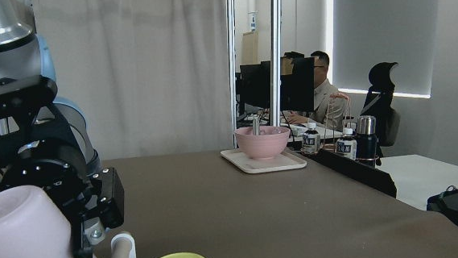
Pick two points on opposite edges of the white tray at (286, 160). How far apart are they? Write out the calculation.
Actual size ≈ 25.8 cm
Edge pixels: (228, 161), (306, 162)
Size in the image = sqrt((306 - 228)^2 + (162 - 161)^2) = 78 px
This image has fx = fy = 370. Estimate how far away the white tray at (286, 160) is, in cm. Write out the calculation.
Depth = focal length * actual size / size in the image = 370 * 25.8 / 78 = 122.4 cm
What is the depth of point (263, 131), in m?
1.396
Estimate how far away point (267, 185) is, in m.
1.021
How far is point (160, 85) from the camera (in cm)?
193.8
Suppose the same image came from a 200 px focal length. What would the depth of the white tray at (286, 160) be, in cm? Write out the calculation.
Depth = focal length * actual size / size in the image = 200 * 25.8 / 78 = 66.2 cm
